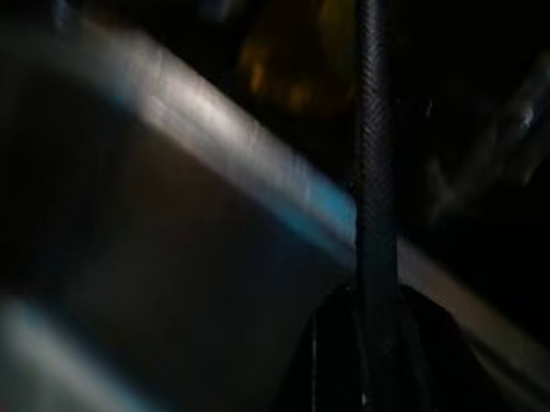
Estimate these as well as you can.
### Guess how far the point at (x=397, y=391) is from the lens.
8 cm

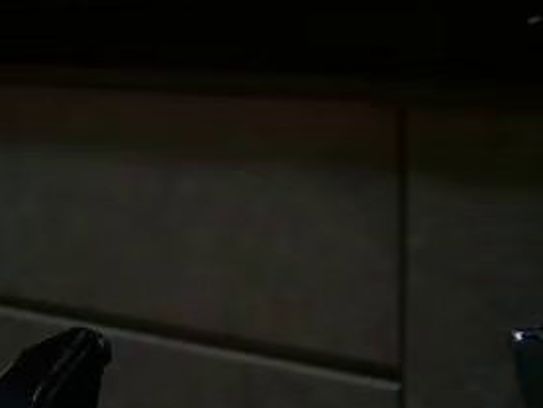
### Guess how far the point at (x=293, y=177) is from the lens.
42 cm

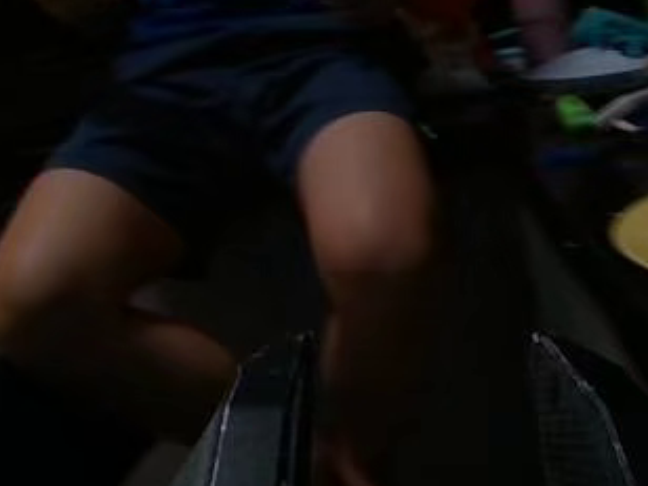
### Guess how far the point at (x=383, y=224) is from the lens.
72 cm

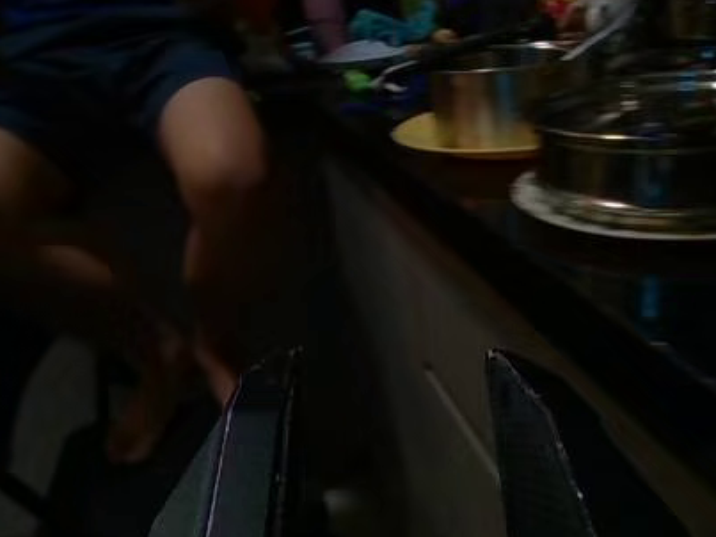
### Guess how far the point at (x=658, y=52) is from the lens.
73 cm

